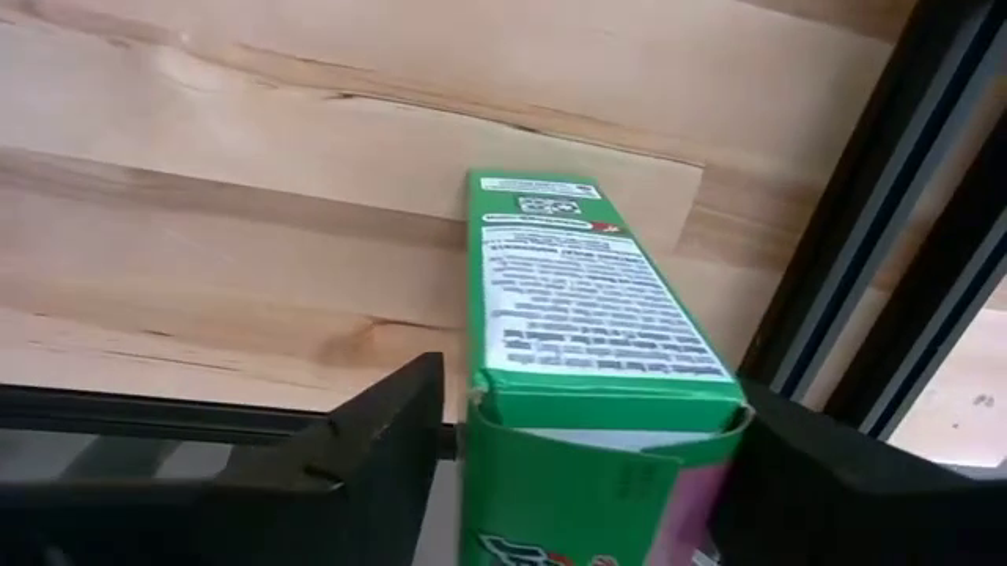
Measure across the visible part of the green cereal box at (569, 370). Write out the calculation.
Real span: about 3.8 cm
Opposite edges: (469, 368), (732, 374)
Span in the image = sqrt((732 - 469)^2 + (374 - 368)^2) = 263 px
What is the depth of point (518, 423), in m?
0.070
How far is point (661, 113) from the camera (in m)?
0.173
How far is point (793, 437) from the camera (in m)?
0.067
